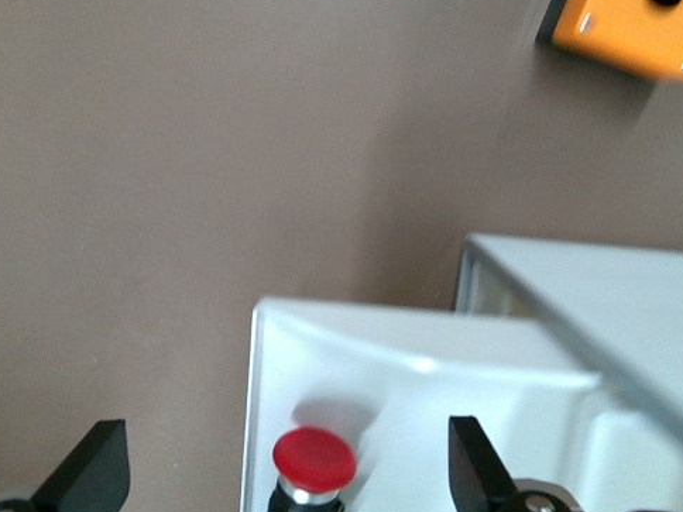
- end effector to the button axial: 7.8 cm.
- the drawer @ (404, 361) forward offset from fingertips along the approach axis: 5.8 cm.
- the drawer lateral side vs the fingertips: Right.
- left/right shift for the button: Right 0.7 cm.
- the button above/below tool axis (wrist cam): Down 6.3 cm.
